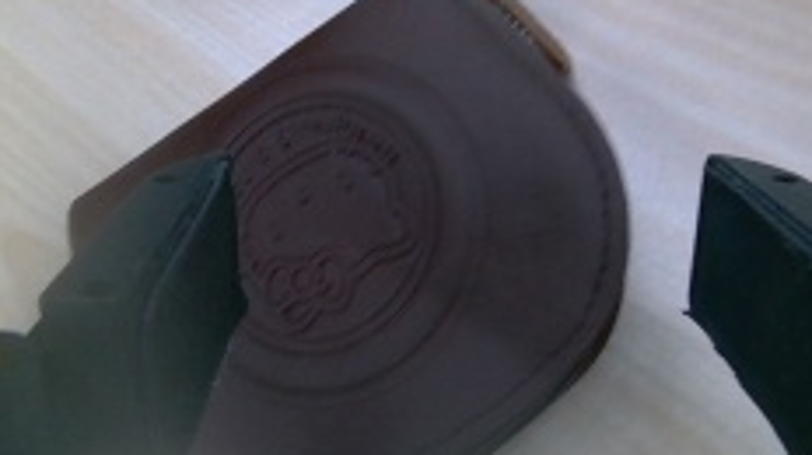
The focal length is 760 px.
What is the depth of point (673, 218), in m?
0.15
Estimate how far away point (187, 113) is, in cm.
19.4
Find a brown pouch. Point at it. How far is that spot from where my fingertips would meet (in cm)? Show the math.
Where the fingertips would meet: pixel (461, 201), depth ≈ 11.2 cm
Brown pouch: pixel (411, 138), depth ≈ 13.9 cm
Forward = object depth - fingertip depth = 13.9 - 11.2 = 2.7 cm
Right of the fingertips ≈ -0.7 cm
Down from the fingertips ≈ -1.0 cm
Straight-line distance = √(forward² + right² + down²) = √(2.7² + (-0.7)² + (-1.0)²) = 3.0 cm
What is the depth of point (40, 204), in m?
0.20
